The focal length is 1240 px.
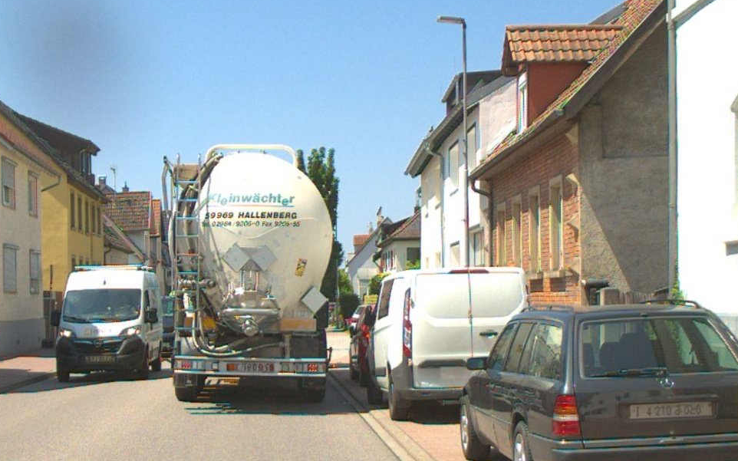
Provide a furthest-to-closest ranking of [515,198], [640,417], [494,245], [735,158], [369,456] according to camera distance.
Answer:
1. [494,245]
2. [515,198]
3. [735,158]
4. [369,456]
5. [640,417]

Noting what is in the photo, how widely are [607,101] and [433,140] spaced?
57.0 ft

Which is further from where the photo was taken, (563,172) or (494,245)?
(494,245)

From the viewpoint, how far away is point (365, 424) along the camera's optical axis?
54.2 feet

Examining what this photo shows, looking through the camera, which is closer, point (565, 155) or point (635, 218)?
point (635, 218)

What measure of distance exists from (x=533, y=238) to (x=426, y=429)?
11252mm

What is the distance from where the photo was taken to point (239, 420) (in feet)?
55.4

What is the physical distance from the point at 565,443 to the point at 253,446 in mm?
5844

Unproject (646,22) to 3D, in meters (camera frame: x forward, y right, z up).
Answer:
(21.13, 4.59, 3.28)

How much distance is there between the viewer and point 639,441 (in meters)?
8.67

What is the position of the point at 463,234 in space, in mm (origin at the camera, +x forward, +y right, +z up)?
(35286, 2659, -113)

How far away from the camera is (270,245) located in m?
18.0

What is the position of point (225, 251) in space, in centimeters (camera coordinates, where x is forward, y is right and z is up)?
(1785, -208, -28)

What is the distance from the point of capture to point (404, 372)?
53.9 ft

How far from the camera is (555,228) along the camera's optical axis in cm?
2408

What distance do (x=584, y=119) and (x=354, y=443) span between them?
9.28m

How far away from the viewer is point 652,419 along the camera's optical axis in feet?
28.5

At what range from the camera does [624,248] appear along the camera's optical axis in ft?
70.5

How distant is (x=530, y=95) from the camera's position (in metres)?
26.4

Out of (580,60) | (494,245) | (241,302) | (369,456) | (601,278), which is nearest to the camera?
(369,456)

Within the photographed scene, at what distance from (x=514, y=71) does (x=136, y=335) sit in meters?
10.1

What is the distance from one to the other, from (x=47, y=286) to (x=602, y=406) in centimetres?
4679
